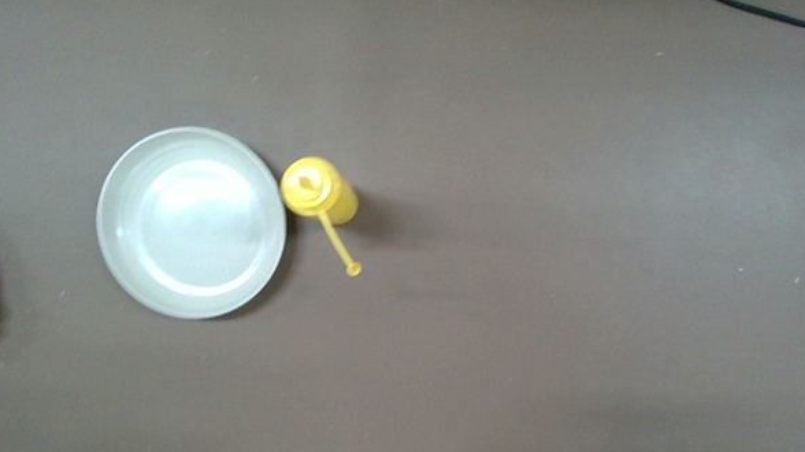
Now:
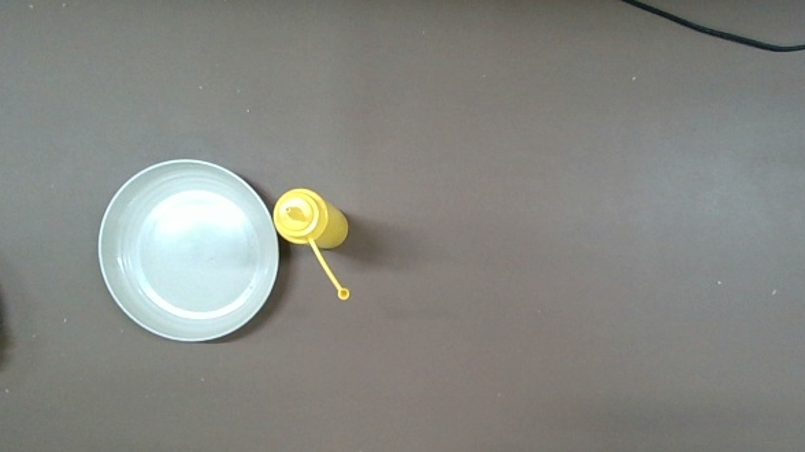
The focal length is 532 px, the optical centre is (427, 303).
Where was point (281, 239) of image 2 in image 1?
[288, 212]
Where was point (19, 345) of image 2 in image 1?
[14, 319]
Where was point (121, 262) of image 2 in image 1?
[120, 234]
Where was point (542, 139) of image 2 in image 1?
[561, 115]
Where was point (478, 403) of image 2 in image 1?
[488, 388]
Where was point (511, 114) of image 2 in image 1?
[529, 88]
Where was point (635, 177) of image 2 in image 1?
[657, 157]
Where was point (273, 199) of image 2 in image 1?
[280, 170]
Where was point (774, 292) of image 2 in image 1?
[796, 280]
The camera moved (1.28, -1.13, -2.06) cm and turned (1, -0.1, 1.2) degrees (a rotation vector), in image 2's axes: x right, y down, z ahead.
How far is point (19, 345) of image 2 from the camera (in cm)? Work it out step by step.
Match in image 1: (14, 319)
Lens distortion: small
Corrected for the turn = (14, 319) rotated by (-1, 0.1, -1.2) degrees = (16, 337)
Disparity in y = 337 − 345 = -8 px, too small to triangulate
Estimated depth ≈ 61.3 cm
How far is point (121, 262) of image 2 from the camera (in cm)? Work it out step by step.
Match in image 1: (120, 234)
Lens distortion: small
Corrected for the turn = (120, 234) rotated by (-1, 0.1, -1.2) degrees = (121, 250)
Disparity in y = 250 − 262 = -12 px
Pixels from centre = 250 − 303 = -53 px
Depth = (focal length × move down − pixels from centre × move ahead) ÷ disparity = (532 × (-1.13) − (-53) × (-2.06)) ÷ (-12) = (-601.16 − 109.18) ÷ (-12) = -710.34 ÷ (-12) = 59.2 cm
